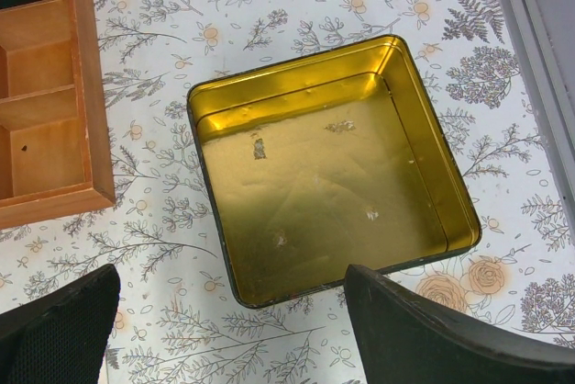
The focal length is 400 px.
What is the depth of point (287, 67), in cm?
30.7
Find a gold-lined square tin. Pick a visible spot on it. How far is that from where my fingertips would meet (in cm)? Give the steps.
Where the fingertips would meet: at (232, 274), depth ≈ 14.9 cm
Gold-lined square tin: at (337, 187), depth ≈ 32.3 cm
Ahead = object depth - fingertip depth = 32.3 - 14.9 = 17.4 cm
Right of the fingertips ≈ 8.5 cm
Down from the fingertips ≈ -4.9 cm
Straight-line distance = √(ahead² + right² + down²) = √(17.4² + 8.5² + (-4.9)²) = 20.0 cm
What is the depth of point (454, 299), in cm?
30.2
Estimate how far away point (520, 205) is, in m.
0.32
